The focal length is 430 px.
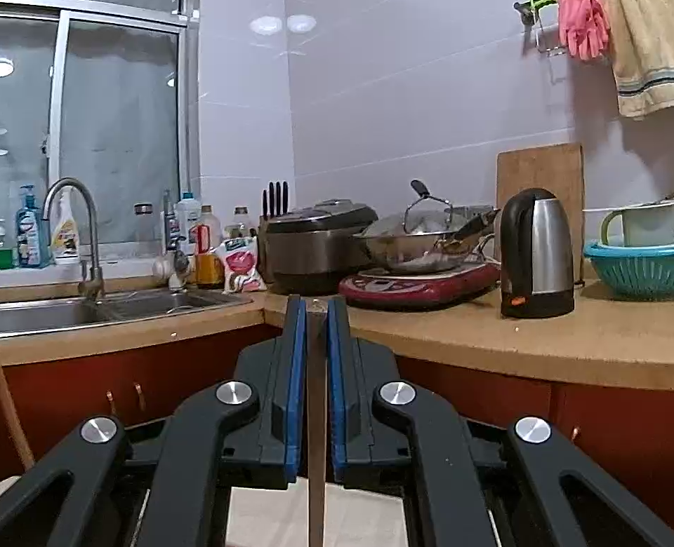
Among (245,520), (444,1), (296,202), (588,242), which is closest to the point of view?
(245,520)

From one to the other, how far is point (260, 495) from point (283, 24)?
1.863 meters

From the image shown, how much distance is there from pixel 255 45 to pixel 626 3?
4.807 feet

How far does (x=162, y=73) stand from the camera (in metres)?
1.556

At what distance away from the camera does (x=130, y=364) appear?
843mm

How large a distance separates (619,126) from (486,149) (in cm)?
40.6

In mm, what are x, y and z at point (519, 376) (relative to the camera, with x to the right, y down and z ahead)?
(270, 161, 592)

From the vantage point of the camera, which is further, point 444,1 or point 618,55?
point 444,1

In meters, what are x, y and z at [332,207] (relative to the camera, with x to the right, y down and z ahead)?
(-0.013, -0.185, 1.217)

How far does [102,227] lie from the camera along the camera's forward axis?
1.431 meters

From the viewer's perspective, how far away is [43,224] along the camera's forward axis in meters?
1.167

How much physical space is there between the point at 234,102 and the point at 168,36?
448mm

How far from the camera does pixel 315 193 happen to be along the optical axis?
1726 mm

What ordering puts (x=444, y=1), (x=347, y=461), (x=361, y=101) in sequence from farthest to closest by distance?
(x=361, y=101) > (x=444, y=1) > (x=347, y=461)

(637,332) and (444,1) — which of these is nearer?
(637,332)

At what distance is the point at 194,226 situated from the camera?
1.381 meters

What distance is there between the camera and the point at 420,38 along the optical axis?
1.252 m

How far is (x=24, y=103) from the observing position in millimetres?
1184

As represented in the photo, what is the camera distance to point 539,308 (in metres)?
0.720

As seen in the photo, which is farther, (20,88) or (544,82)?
(20,88)

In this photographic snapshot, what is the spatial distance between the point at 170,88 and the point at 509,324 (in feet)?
5.151

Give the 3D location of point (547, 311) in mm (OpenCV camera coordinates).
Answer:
(380, 79, 718)

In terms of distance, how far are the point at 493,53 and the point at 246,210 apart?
36.81 inches
